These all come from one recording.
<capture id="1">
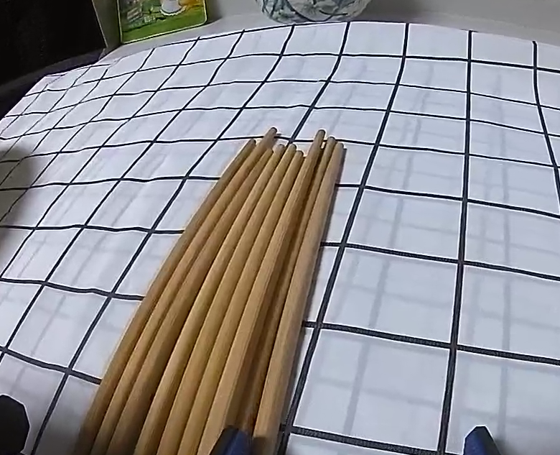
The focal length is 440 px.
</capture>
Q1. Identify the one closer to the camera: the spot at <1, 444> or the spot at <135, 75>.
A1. the spot at <1, 444>

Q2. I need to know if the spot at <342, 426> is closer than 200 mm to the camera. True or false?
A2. true

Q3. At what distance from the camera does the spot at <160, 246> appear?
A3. 196 mm

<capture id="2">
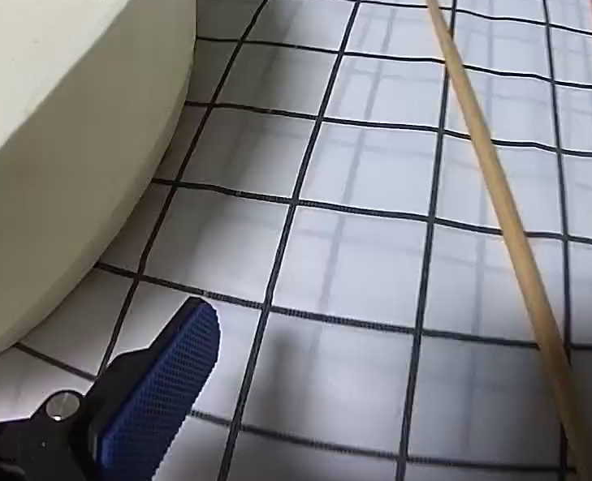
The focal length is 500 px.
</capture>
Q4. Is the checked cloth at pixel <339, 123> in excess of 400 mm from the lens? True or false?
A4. false

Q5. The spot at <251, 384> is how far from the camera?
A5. 142 mm

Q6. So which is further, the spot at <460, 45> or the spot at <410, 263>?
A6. the spot at <460, 45>

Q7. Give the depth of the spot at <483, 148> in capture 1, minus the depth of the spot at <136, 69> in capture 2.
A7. 84 mm

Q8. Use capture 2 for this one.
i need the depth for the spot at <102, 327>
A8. 156 mm

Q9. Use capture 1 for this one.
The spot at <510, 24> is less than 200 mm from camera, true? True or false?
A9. false

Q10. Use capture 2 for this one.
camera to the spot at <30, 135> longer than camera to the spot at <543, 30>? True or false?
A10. false

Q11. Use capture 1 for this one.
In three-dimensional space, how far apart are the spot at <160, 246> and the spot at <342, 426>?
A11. 117 mm

